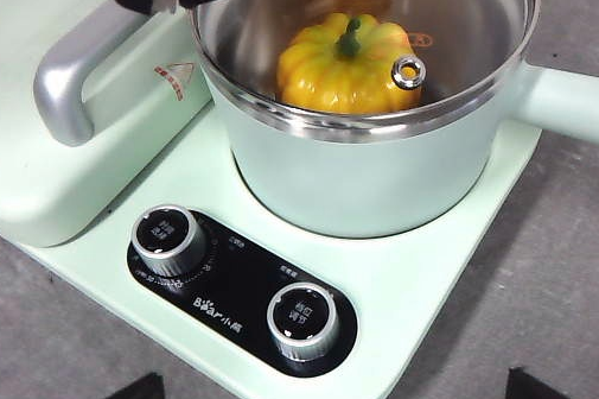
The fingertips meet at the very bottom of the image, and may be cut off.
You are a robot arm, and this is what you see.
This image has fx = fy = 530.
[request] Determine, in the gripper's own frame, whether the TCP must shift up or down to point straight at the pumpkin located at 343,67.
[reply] up
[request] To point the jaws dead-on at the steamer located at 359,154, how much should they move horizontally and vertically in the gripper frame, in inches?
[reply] right by 0.4 inches and up by 1.3 inches
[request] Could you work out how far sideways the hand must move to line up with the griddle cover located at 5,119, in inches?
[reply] left by 7.1 inches
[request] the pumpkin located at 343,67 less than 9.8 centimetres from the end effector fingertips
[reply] no
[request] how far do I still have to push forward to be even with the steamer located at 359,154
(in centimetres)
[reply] 12.4 centimetres
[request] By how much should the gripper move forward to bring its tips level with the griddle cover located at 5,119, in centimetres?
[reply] 20.0 centimetres
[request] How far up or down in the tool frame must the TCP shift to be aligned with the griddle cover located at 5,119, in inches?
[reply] up by 1.5 inches
